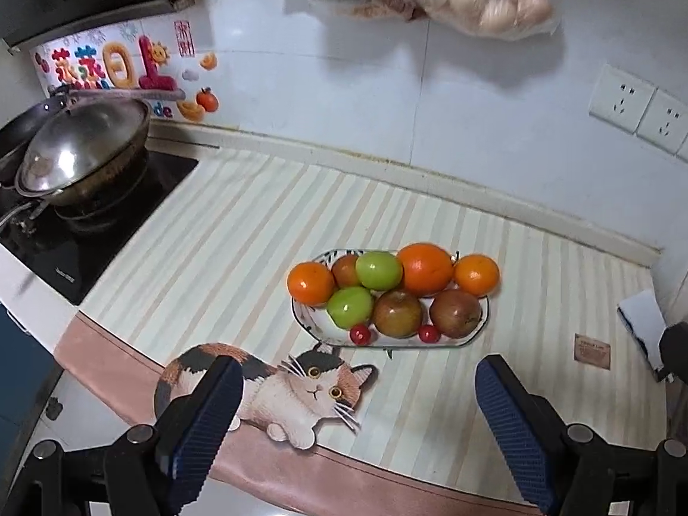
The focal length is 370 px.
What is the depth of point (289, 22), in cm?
50.4
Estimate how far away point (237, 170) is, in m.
0.71
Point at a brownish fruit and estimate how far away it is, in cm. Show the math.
Pixel: (455, 311)
Edge pixels: (443, 334), (466, 292)
Size in pixels = √((466 - 443)² + (334 - 292)²) = 48 px
Physical size ≈ 6.2 cm
Distance from the camera = focal length × physical size / size in pixels = 370 × 6.2 / 48 = 47.8 cm
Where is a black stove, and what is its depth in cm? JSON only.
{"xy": [64, 257], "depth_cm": 55.6}
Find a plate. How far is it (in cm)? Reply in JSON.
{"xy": [316, 322], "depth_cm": 49.5}
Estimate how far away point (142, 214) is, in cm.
62.6
